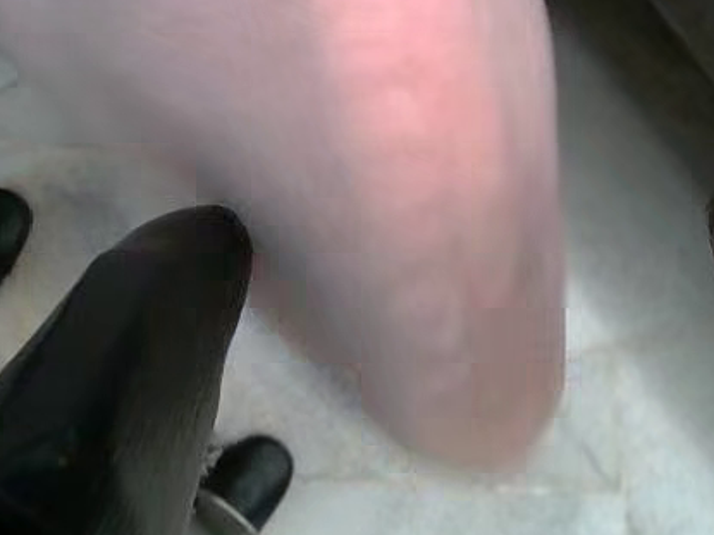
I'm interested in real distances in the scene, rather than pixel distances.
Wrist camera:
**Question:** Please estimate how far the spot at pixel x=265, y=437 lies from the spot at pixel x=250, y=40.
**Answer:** 60.0 cm.

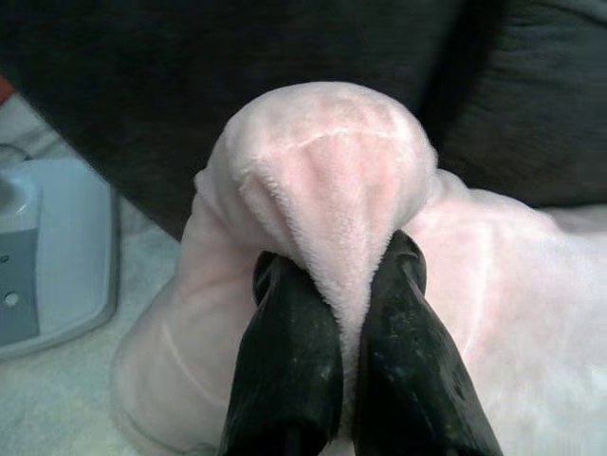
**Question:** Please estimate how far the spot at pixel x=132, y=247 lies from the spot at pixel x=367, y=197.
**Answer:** 48.8 cm.

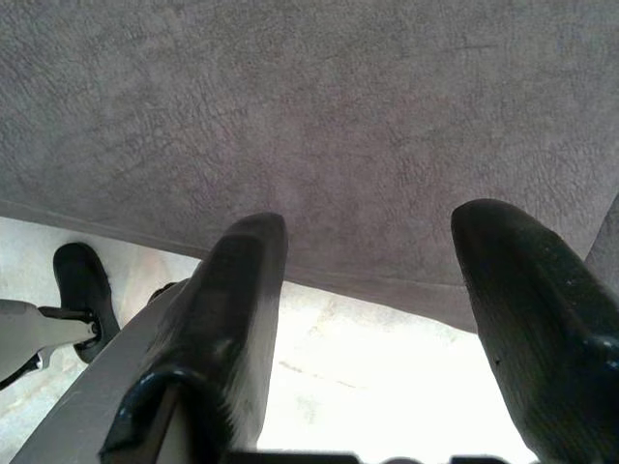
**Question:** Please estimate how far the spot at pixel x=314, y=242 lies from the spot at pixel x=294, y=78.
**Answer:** 9.1 cm.

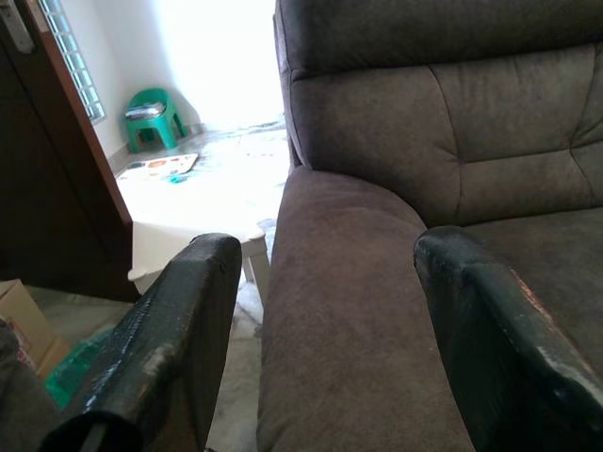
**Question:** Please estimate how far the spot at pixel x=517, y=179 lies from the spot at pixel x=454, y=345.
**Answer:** 77.1 cm.

